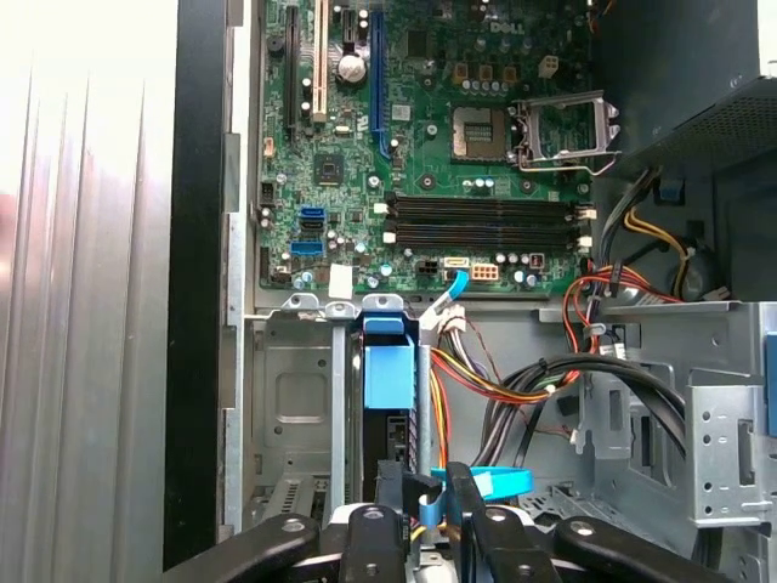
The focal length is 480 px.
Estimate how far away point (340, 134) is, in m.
0.354
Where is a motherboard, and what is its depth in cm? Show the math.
Position in the image: (430, 128)
Edges: (260, 144), (602, 148)
Size in pixels = √((602 − 260)² + (148 − 144)²) = 342 px
Real size ≈ 25.0 cm
Distance = focal length × real size / size in pixels = 480 × 25.0 / 342 = 35.1 cm
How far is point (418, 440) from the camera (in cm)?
21.1
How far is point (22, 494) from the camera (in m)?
0.337
